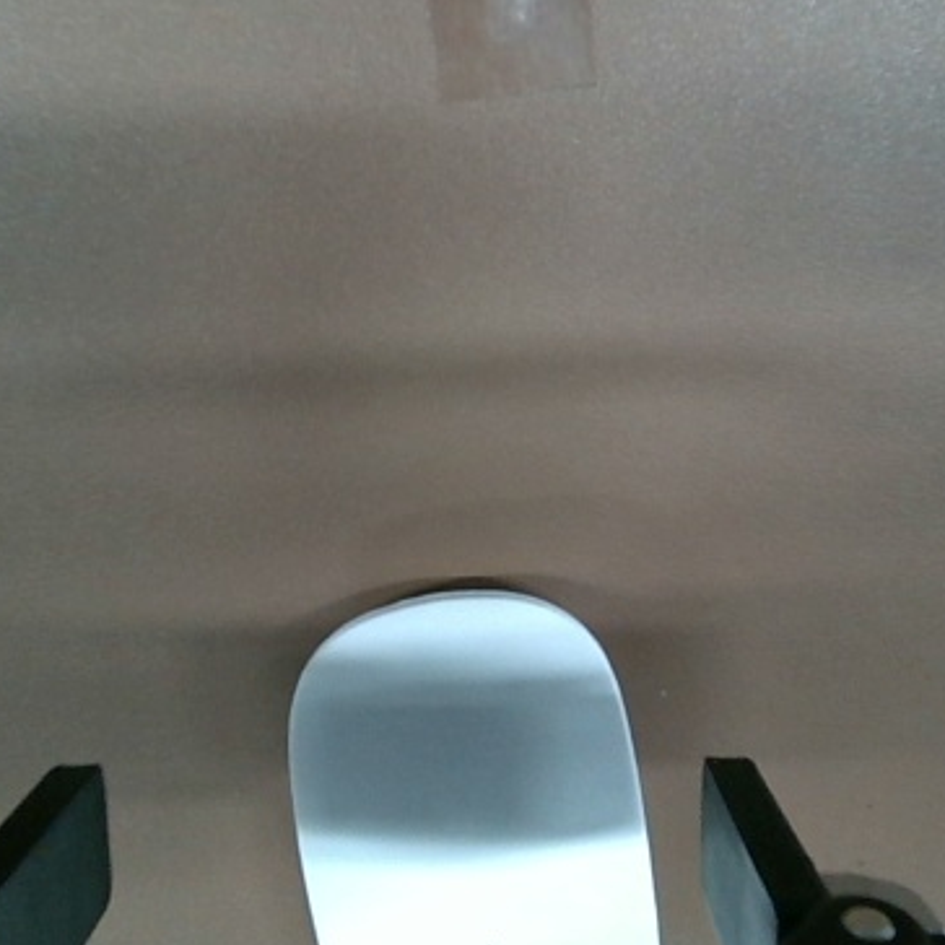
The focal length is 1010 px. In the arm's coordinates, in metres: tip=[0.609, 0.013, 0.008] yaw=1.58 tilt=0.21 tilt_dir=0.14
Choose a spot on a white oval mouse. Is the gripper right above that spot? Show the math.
White oval mouse: pixel (468, 798)
Spot straight below the gripper: (410, 754)
Offset right in the picture ≈ 0.010 m
Offset up in the picture ≈ -0.008 m
Picture right, in the arm's axes = (cos(yaw), sin(yaw)) = (cos(1.58), sin(1.58)) = (-0.009, 1.000)
Picture up, in the arm's axes = (-sin(yaw), cos(yaw)) = (-1.000, -0.009)
Move = offset right × picture right + offset up × picture up = 0.010 × (-0.009, 1.000) + (-0.008) × (-1.000, -0.009) = (0.008, 0.010) m
Goal = tip + move = (0.609, 0.013) + (0.008, 0.010) = (0.617, 0.023) m
Length of the move = √(0.008² + 0.010²) = 0.013 m
Lined up (within 0.02 m)? 0.013 < 0.02, so yes
